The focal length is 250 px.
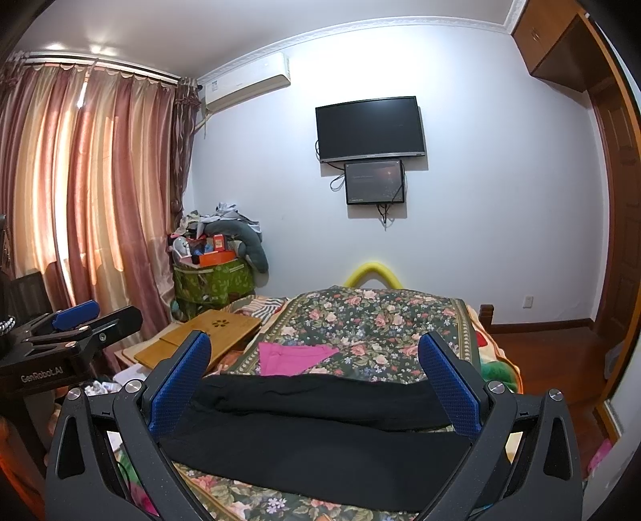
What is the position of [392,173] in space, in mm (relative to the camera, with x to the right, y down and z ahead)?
(512, -598, 1463)

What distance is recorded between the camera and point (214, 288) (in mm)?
1706

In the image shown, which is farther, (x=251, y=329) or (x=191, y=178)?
(x=191, y=178)

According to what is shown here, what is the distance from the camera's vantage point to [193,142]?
200.4 cm

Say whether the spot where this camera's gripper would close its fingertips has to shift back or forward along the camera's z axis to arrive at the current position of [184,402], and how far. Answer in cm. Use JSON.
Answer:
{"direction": "back", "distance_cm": 4.6}

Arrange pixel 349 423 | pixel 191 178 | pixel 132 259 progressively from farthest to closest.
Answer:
pixel 191 178
pixel 132 259
pixel 349 423

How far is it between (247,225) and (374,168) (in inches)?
40.92

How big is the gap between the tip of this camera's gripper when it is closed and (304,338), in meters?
0.761

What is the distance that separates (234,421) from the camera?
38.3 centimetres

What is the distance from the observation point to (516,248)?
131.6cm

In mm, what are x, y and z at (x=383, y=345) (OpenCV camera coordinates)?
(211, 240, 702)

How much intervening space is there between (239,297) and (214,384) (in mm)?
1367

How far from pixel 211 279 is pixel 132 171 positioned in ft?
3.566

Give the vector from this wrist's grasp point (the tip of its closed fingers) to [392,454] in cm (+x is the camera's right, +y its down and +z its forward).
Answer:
(12.1, 25.6, 16.0)

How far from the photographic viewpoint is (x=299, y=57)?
1496 mm

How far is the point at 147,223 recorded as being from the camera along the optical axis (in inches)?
65.14

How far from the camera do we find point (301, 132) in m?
1.675

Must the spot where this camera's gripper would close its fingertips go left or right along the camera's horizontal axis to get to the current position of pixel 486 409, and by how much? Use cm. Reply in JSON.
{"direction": "right", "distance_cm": 6.0}

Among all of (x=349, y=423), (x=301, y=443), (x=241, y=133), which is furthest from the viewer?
(x=241, y=133)

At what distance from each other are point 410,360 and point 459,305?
368mm

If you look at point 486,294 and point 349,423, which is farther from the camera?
point 486,294

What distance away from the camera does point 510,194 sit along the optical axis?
4.096 ft

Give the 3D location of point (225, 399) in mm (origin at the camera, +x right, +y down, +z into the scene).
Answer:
(-199, 302, 479)

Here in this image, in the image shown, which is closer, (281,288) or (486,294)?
(486,294)

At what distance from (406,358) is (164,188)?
2152mm

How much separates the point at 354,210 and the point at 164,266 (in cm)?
157.6

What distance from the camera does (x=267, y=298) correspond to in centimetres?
138.5
